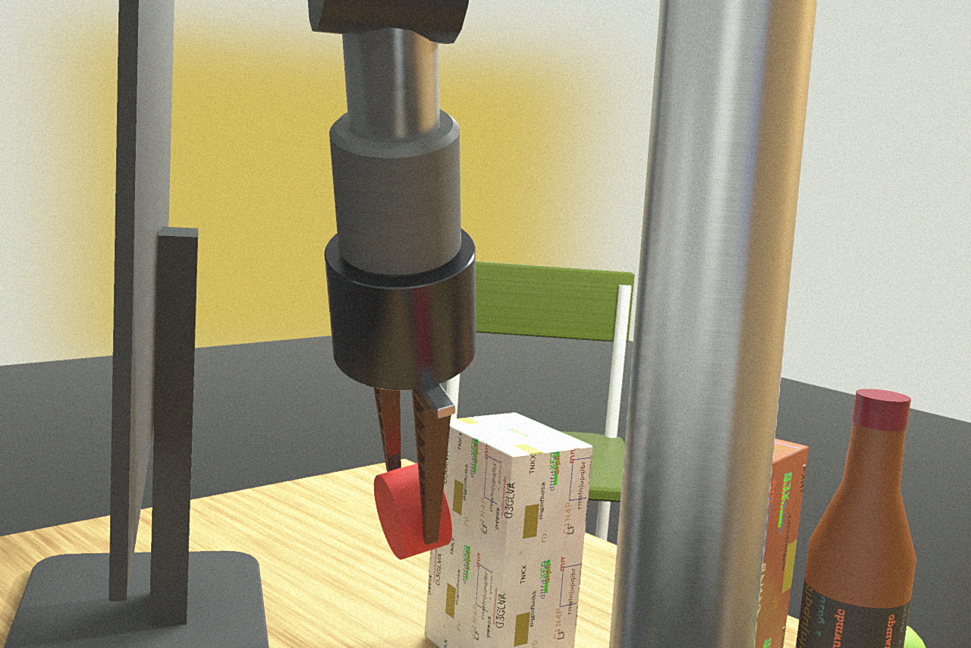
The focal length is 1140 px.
Say the depth of point (749,463). (in mm)
315 millimeters

Which is closer to where the photo was taken from, the bottle at (863,539) or point (45,375)?
The bottle at (863,539)

quick q: the cap at (406,513) under 900 millimeters from the cam? Yes or no?
Yes

Say the depth of point (510,389). (in mm)
5110 millimeters

How far is the box at (510,536) from where the picture was taken? (in mm)
736 millimeters

Say which is nearer to the lens: point (633,640) or point (532,594).
Point (633,640)

Need depth of point (770,551) from the camera. (in mm)
729 millimeters

